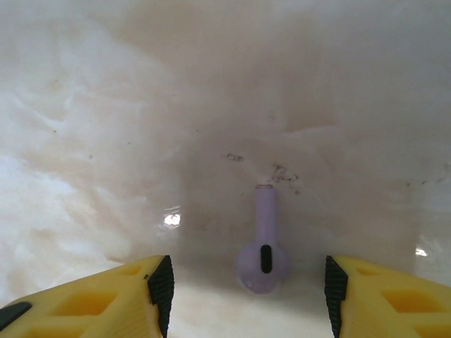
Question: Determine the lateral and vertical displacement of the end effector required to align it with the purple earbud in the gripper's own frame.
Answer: Right 0.003 metres and up 0.011 metres

